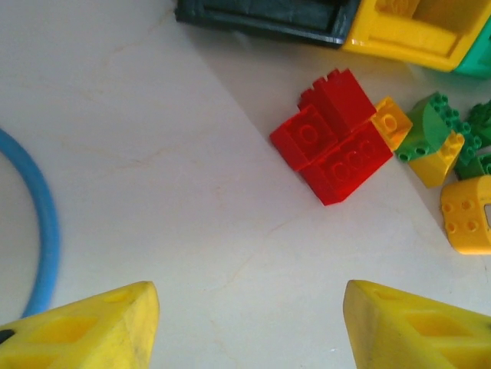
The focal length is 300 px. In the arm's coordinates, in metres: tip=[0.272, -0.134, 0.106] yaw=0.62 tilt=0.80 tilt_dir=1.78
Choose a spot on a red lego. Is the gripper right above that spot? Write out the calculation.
Red lego: at (304, 137)
Spot straight below the gripper: (191, 283)
Error right in the picture ≈ 0.064 m
Error up in the picture ≈ 0.090 m
Picture right, in the arm's axes = (cos(yaw), sin(yaw)) = (cos(0.62), sin(0.62)) = (0.814, 0.581)
Picture up, in the arm's axes = (-sin(yaw), cos(yaw)) = (-0.581, 0.814)
Move = error right × picture right + error up × picture up = 0.064 × (0.814, 0.581) + 0.090 × (-0.581, 0.814) = (0.000, 0.110) m
New position = tip + move = (0.272, -0.134) + (0.000, 0.110) = (0.272, -0.024) m
Length of the move = √(0.000² + 0.110²) = 0.110 m
Lined up (within 0.02 m)? 0.110 ≥ 0.02, so no
